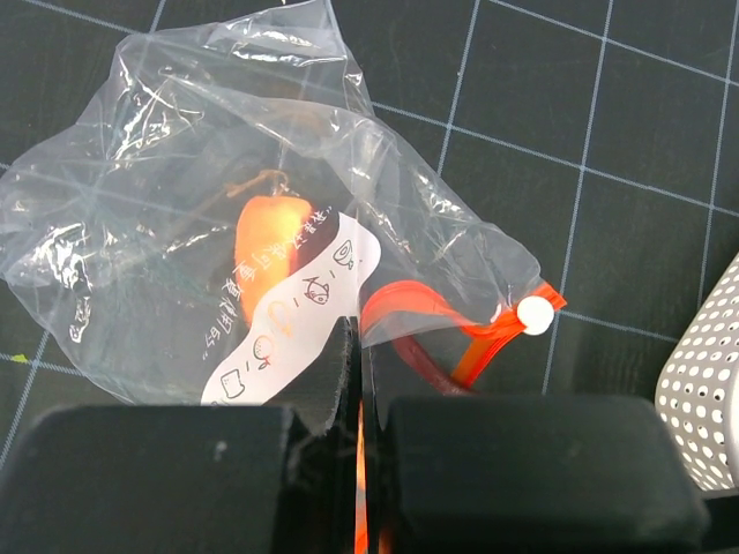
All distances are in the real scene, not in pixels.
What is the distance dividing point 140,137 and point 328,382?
24.8cm

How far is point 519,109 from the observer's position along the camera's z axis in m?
0.326

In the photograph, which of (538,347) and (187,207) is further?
(538,347)

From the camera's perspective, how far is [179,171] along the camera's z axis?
27.8 cm

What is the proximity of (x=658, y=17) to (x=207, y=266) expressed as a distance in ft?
1.281

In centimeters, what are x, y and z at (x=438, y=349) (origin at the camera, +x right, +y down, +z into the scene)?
(4.4, 4.5, 29.6)

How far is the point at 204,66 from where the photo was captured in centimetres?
29.2

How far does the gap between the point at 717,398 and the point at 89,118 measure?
397mm

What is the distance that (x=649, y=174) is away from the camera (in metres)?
0.335

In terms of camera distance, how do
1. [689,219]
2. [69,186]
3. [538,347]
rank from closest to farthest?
[69,186] < [538,347] < [689,219]

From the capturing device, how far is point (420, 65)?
0.318 m

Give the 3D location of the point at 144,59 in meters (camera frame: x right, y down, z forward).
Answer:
(-0.142, -0.139, 0.283)

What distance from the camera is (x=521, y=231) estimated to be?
0.314m

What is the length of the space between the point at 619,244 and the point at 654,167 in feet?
0.224

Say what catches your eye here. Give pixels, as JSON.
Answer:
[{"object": "clear zip-top bag", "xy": [151, 196]}]

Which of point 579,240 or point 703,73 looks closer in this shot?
point 579,240

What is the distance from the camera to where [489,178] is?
0.315 meters

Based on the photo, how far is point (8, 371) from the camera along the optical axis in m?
0.256
